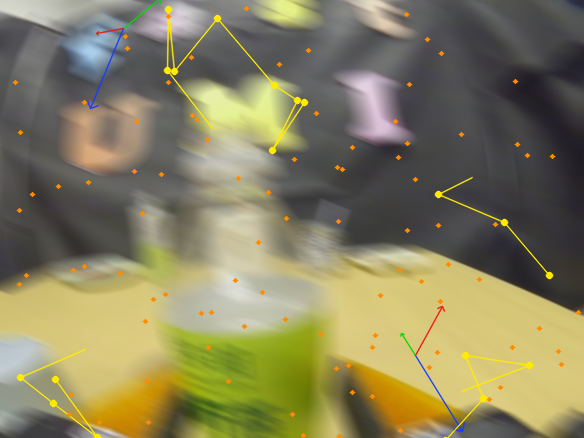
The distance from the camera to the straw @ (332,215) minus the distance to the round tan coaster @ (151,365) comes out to 47.6 centimeters.
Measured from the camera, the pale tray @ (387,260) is 56.7 centimeters away.
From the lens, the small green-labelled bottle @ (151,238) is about 56.9 centimeters away.
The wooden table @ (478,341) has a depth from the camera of 23.7 centimeters.
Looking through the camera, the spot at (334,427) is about 15.5 centimeters away.
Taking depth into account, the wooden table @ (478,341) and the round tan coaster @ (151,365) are 35.1 centimeters apart.
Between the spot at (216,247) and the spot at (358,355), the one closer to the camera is the spot at (216,247).
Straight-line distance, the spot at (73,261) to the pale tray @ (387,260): 98.4 centimeters.
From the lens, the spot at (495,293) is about 35.5 centimeters away.
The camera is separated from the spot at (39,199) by 78.3 centimeters.
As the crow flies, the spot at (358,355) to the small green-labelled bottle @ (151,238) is 49.4 centimeters.
